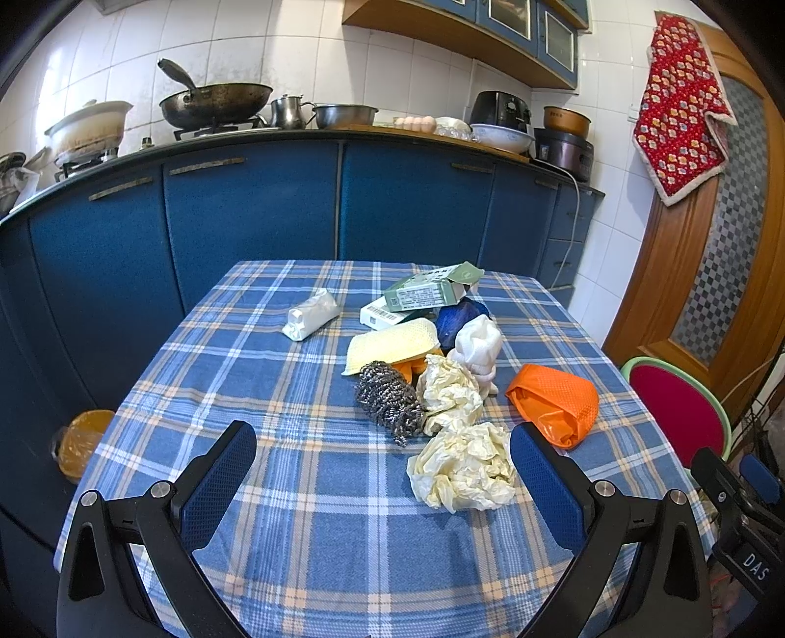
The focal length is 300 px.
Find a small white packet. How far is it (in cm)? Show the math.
Position in the image: (309, 315)
Endpoints: (283, 333), (334, 298)
Apparent size = sqrt((334 - 283)^2 + (333 - 298)^2) = 62 px
Real size: about 7.1 cm
Depth = focal length * real size / apparent size = 300 * 7.1 / 62 = 34.4 cm
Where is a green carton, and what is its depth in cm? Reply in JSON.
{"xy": [442, 286], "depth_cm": 29.2}
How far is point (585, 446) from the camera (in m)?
0.213
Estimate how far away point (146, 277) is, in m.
0.480
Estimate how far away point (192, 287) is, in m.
0.561
